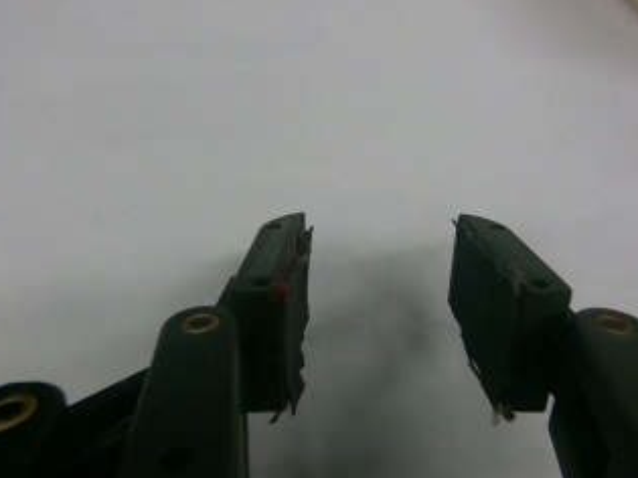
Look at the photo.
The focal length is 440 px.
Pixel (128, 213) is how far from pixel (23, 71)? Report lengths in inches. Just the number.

3.8

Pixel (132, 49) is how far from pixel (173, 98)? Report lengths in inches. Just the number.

1.6

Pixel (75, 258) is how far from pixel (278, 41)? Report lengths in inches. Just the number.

5.3

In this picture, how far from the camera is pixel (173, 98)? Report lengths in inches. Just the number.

7.4

